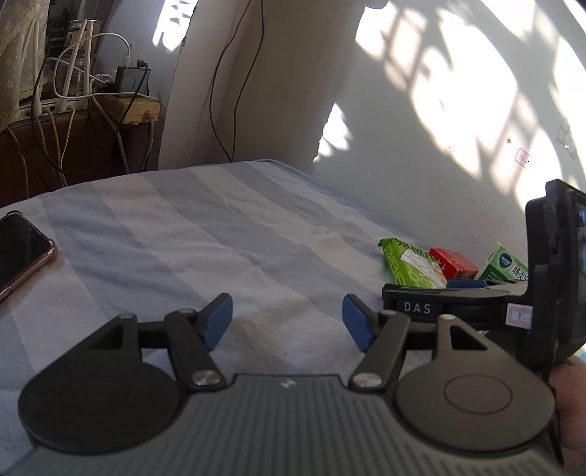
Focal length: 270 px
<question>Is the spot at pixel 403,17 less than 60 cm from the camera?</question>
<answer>yes</answer>
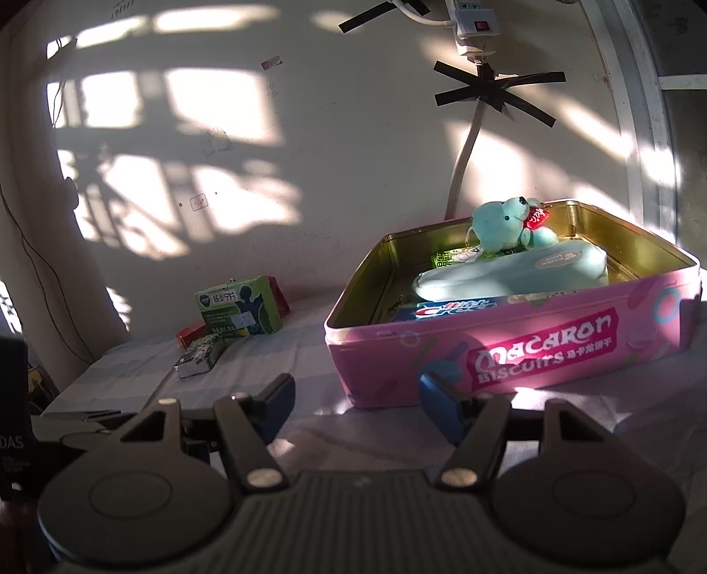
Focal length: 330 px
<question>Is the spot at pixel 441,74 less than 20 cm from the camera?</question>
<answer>no</answer>
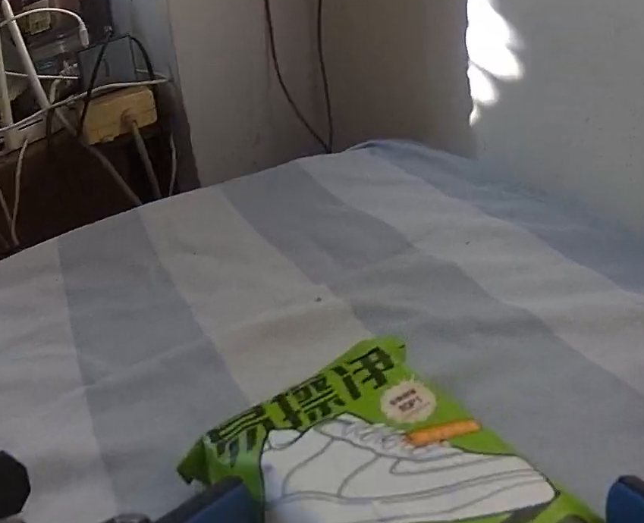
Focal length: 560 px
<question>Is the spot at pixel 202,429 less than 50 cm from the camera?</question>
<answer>yes</answer>
